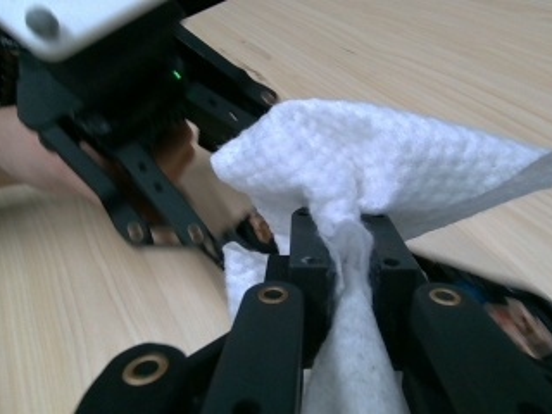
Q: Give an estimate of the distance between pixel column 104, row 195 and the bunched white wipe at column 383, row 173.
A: 10.3cm
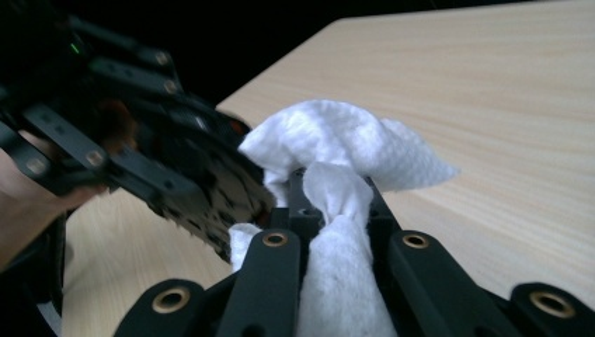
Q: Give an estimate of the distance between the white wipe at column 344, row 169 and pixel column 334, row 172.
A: 0.4cm
